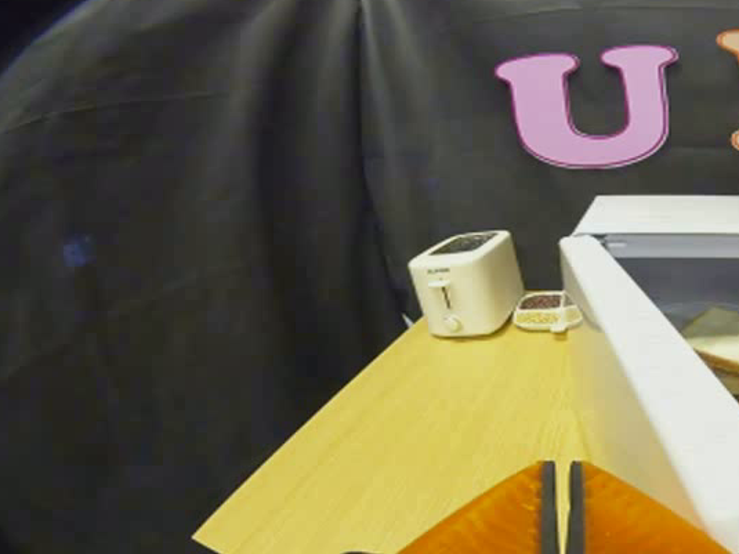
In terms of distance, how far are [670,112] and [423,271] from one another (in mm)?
500

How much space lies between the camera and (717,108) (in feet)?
1.626

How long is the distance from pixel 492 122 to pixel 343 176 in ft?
1.004

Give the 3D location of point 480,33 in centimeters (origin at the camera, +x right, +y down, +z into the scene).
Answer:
(14.3, -49.4, 66.7)

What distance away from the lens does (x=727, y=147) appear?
0.509 meters

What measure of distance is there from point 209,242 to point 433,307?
39.9 cm

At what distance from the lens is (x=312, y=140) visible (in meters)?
0.803

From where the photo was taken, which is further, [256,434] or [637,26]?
[256,434]

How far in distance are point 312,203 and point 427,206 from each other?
22.3 cm

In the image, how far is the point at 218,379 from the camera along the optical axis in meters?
0.746

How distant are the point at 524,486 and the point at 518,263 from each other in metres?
0.735

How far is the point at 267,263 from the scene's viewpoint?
2.602 feet

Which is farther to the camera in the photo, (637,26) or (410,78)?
(410,78)

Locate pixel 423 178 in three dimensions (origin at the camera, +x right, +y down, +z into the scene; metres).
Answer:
(0.094, -0.212, 0.828)

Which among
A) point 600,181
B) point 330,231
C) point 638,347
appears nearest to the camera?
point 638,347

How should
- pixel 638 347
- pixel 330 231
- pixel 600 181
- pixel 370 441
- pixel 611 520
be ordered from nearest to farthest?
pixel 611 520
pixel 638 347
pixel 370 441
pixel 600 181
pixel 330 231

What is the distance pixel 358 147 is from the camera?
86.0cm

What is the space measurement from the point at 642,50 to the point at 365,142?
1.793ft

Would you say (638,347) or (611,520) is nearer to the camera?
(611,520)

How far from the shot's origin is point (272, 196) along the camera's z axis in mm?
780

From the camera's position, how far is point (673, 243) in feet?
0.971

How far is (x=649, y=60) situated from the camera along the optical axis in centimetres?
53.0

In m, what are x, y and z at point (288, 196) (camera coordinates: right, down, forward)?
(-0.159, -0.161, 0.796)
